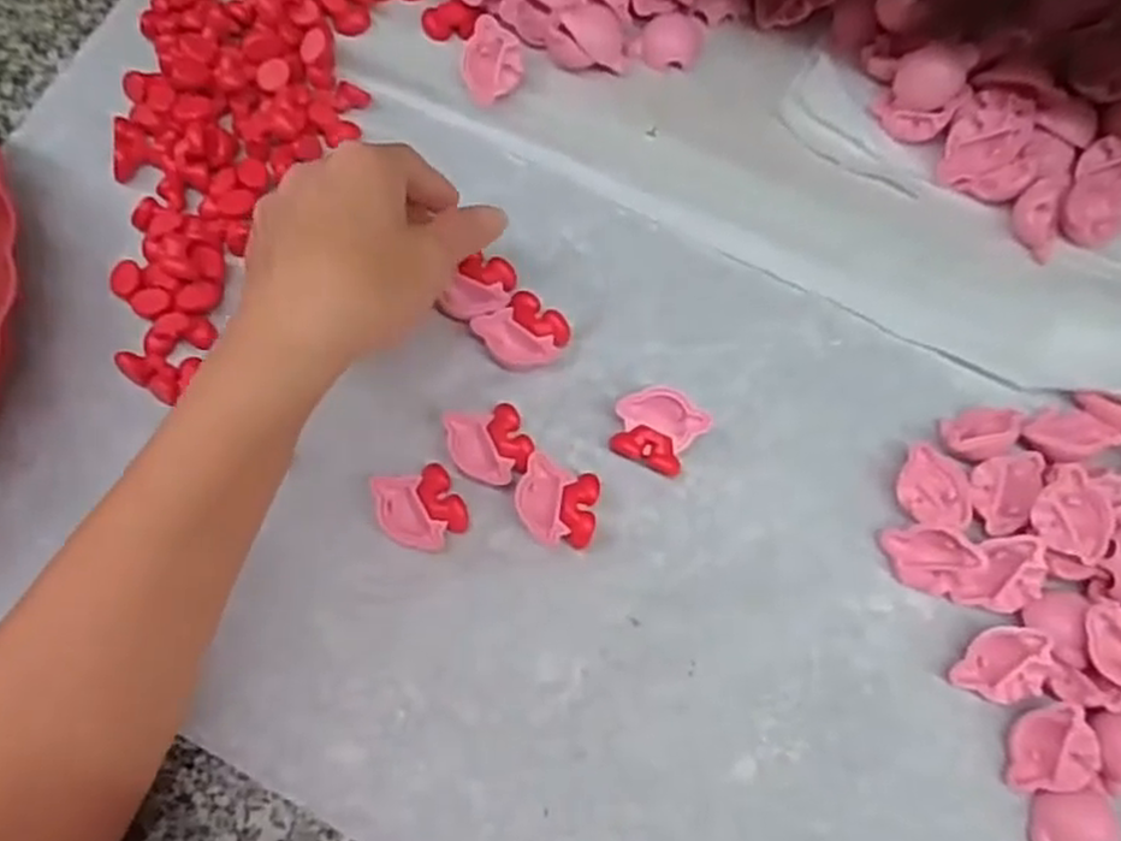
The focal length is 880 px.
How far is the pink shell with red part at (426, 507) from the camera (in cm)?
36.2
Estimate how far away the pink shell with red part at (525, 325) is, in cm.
38.5
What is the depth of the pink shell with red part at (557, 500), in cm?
36.5
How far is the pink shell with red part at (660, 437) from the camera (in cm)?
37.6
